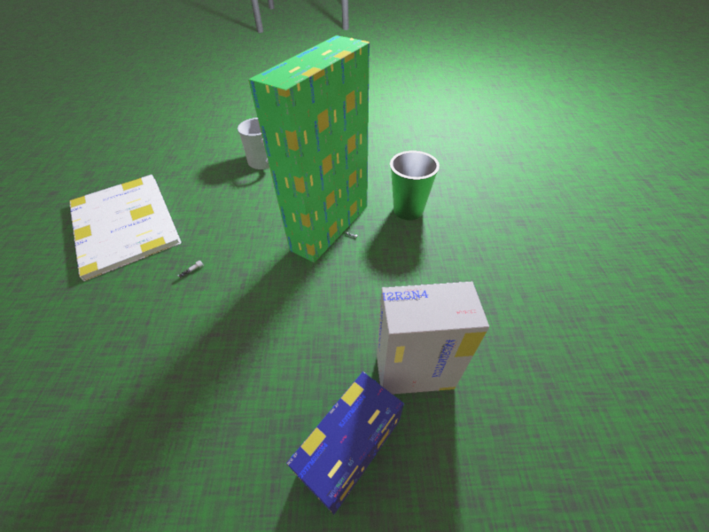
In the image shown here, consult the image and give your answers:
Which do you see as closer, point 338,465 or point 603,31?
point 338,465

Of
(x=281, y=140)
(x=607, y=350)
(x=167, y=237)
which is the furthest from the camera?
(x=167, y=237)

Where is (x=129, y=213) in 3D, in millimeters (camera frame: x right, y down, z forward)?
(-466, -109, 703)

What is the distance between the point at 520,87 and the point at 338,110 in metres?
0.887

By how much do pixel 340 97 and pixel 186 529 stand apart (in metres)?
0.568

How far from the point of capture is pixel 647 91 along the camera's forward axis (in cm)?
105.1

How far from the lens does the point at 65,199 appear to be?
0.757 m

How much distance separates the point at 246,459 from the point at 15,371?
0.384 meters

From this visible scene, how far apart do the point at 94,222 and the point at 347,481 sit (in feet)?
2.273

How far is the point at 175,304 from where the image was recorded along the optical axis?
569 mm

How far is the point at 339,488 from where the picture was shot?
337 mm

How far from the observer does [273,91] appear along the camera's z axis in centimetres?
40.2

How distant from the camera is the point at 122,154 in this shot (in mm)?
874

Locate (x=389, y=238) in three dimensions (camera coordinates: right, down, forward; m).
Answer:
(0.068, -0.053, 0.659)

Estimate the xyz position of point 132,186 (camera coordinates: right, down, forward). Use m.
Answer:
(-0.499, -0.178, 0.762)

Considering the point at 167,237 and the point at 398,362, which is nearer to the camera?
the point at 398,362

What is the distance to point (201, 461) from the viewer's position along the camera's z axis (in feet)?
1.370

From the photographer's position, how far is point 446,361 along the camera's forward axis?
1.297ft

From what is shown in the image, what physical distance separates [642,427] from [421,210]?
46.5 cm

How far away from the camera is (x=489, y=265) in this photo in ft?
2.006

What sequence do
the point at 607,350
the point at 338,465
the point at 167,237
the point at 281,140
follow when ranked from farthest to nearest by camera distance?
the point at 167,237 > the point at 607,350 > the point at 281,140 > the point at 338,465

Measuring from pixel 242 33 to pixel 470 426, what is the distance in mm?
1751
